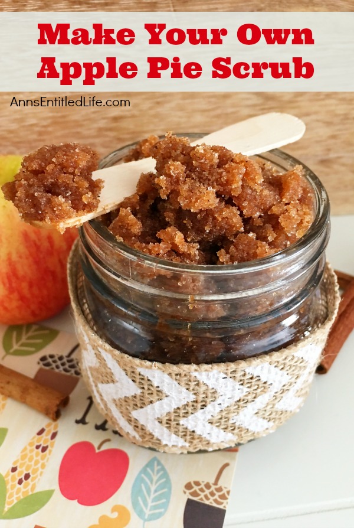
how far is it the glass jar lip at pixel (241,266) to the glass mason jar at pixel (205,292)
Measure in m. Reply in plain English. The glass jar lip at pixel (241,266) and the glass mason jar at pixel (205,292) sit about 0.014m from each other.
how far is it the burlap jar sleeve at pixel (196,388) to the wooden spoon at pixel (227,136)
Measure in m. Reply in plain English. The burlap jar sleeve at pixel (196,388) and the wooden spoon at pixel (227,136) sit about 0.093m from each other.
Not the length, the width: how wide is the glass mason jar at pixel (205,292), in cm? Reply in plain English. In reality, the glass mason jar at pixel (205,292) is 7.8cm wide.
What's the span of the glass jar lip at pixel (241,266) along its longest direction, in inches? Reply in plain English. Along its longest axis, the glass jar lip at pixel (241,266) measures 3.1in.
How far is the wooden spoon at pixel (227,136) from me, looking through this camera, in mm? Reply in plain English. The camera sees the wooden spoon at pixel (227,136) at a depth of 282mm.
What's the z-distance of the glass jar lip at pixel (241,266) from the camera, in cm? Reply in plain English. The distance between the lens and the glass jar lip at pixel (241,266) is 23.4cm.
